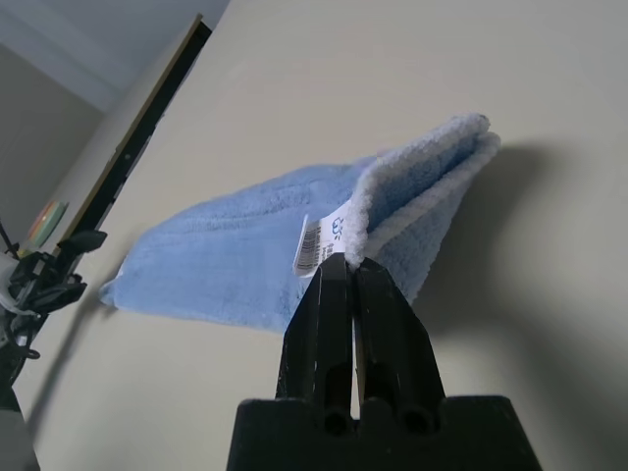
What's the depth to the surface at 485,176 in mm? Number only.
190
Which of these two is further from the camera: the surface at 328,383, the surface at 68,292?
surface at 68,292
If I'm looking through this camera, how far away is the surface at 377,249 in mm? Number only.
134
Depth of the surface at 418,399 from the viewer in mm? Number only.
72
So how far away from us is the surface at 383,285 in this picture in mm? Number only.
102
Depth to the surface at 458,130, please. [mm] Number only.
156
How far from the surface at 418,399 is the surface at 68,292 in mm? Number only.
527
